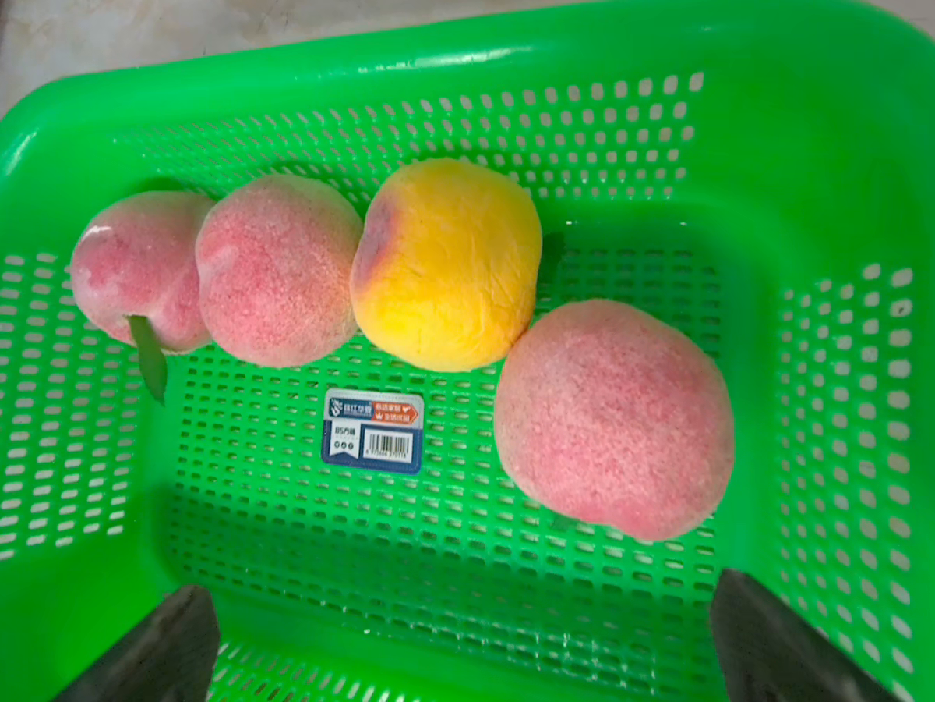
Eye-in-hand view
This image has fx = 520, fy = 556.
Sideways move to line up with the label near (373, 423), please.
4.7 centimetres to the left
Sideways move to line up with the green basket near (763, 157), please.
9.7 centimetres to the right
Determine the axial distance between the fingertips and the label near (373, 423).
14.7 centimetres
Estimate how much forward motion is left before the fingertips draw level with the green basket.
11.4 centimetres
